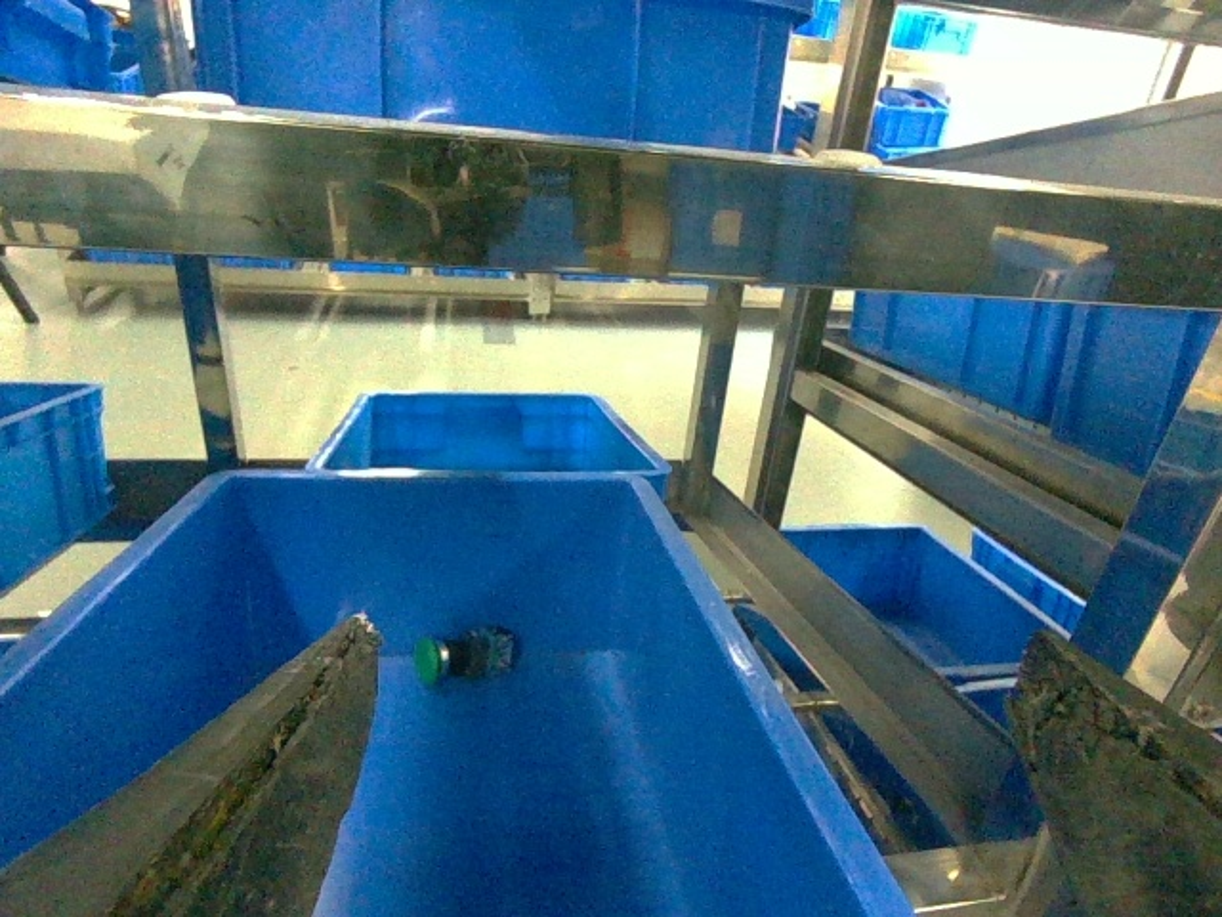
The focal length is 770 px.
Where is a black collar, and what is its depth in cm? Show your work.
Location: (463, 656)
Opposite edges: (415, 666), (516, 646)
Span in the image = √((516 − 415)² + (666 − 646)²) = 103 px
Actual span ≈ 8.3 cm
Depth = focal length × actual span ÷ span in the image = 770 × 8.3 ÷ 103 = 62.0 cm
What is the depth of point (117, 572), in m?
0.43
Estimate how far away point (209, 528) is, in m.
0.55
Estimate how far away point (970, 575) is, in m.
1.33
